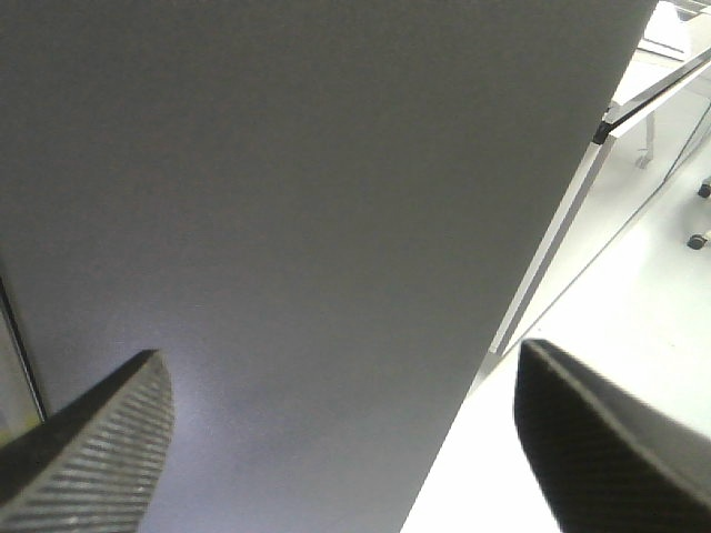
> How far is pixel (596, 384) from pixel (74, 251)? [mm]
About 232mm.
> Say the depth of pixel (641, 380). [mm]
Around 1696mm.
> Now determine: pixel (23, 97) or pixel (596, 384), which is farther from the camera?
Probably pixel (23, 97).
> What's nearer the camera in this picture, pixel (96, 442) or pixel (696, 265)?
The closer one is pixel (96, 442).
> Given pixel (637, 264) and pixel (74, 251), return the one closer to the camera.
Pixel (74, 251) is the nearer one.
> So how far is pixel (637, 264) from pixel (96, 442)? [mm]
Best guess: 2309mm.
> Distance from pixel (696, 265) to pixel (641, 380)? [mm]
About 727mm, straight-line.
